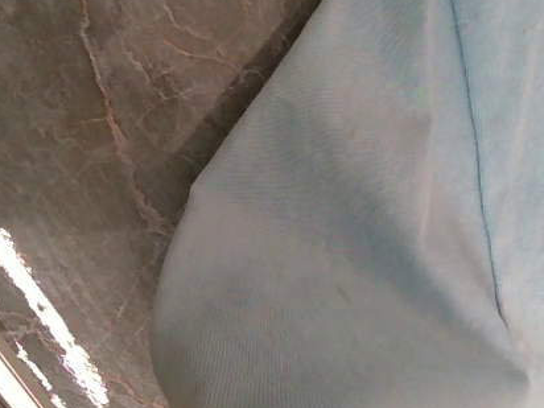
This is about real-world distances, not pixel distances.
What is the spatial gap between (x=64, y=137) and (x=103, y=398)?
0.261 feet

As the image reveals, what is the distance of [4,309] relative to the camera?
129mm

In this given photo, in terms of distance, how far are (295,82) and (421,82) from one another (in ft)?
0.123

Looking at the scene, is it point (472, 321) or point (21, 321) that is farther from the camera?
point (472, 321)

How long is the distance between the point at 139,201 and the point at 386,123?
0.218 feet

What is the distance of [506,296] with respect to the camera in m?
0.184

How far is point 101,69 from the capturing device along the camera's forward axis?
0.383 feet

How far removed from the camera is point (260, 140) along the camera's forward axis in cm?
12.3

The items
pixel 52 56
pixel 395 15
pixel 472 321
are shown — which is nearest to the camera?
pixel 52 56

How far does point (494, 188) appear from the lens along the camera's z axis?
0.167 m

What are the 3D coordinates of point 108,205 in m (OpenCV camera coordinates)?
(-0.041, 0.000, 0.129)

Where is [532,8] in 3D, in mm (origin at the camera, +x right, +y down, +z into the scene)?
(71, -53, 152)

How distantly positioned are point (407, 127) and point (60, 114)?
8.8 centimetres

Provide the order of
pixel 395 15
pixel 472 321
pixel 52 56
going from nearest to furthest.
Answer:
1. pixel 52 56
2. pixel 395 15
3. pixel 472 321

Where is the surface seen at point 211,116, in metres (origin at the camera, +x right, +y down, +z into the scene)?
(-0.015, -0.022, 0.130)

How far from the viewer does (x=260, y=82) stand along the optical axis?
0.131m

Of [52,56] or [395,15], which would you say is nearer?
[52,56]

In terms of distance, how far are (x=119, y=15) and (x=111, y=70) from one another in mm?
12

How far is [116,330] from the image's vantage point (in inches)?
5.61

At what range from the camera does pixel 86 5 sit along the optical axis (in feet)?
0.365

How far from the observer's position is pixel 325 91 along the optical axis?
128 mm

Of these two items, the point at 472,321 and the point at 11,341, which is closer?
the point at 11,341

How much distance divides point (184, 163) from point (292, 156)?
0.028m
